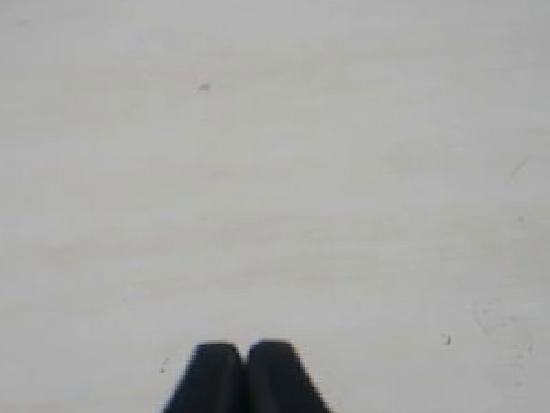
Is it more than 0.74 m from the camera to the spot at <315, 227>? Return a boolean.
false
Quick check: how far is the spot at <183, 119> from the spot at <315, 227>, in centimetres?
12.2
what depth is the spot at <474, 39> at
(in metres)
0.549
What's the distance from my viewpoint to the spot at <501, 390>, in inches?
13.3
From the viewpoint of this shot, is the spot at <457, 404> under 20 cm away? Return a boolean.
false
